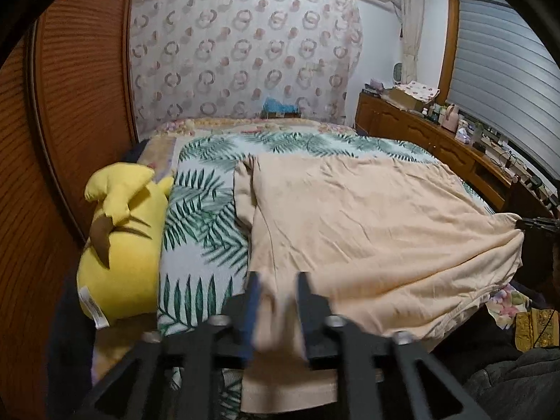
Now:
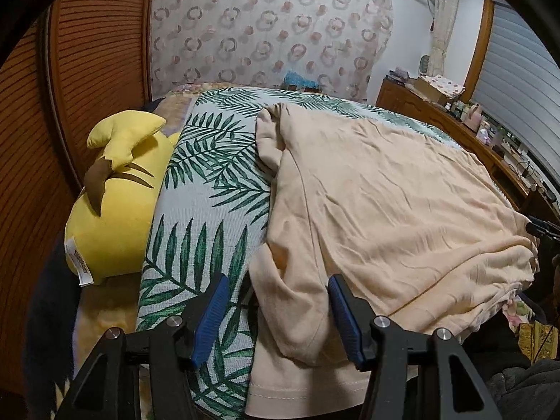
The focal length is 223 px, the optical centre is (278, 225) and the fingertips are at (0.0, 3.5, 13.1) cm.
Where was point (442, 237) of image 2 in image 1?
[400, 263]
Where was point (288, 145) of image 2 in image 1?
[258, 202]
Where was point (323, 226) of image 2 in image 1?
[287, 273]
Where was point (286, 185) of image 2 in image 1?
[258, 242]
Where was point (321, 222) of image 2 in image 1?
[285, 269]
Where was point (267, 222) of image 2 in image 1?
[246, 272]
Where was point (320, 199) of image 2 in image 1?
[285, 249]
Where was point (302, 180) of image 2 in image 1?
[270, 235]
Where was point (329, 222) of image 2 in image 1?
[292, 268]
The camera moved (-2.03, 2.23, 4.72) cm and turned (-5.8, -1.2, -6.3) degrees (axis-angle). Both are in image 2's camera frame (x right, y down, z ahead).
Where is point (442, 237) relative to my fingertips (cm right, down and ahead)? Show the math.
In image 1: (400, 263)
Lens distortion: too large to triangulate
Depth by eye ≈ 15.6 cm
Right of the camera ≈ 14.4 cm
Down from the camera ≈ 1.0 cm
Offset = (right, down, depth) - fingertips = (14.4, 1.0, 15.6) - (0.0, 3.5, 13.1) = (14.4, -2.5, 2.5) cm
If I closed now, would that point be between the fingertips? no
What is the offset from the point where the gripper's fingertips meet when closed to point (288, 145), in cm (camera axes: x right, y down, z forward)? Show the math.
In image 1: (258, 202)
Lens distortion: too large to triangulate
Depth by eye ≈ 19.7 cm
Right of the camera ≈ 0.9 cm
Down from the camera ≈ -7.5 cm
Offset = (right, down, depth) - fingertips = (0.9, -7.5, 19.7) - (0.0, 3.5, 13.1) = (0.9, -11.0, 6.6) cm
If I closed now, would that point be between the fingertips? no
